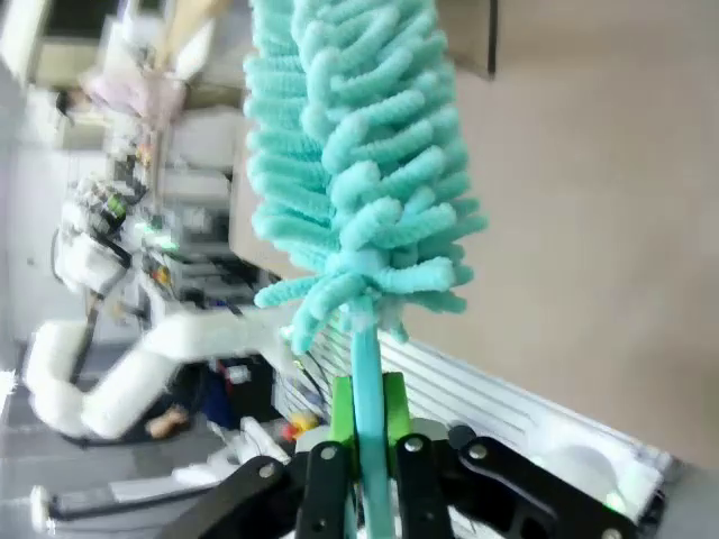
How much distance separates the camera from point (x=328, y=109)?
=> 0.11 m
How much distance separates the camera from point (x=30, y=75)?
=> 3.44 m
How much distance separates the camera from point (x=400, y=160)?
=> 0.11 m
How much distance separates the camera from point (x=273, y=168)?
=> 0.12 m
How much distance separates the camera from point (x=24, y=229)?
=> 4.12 m
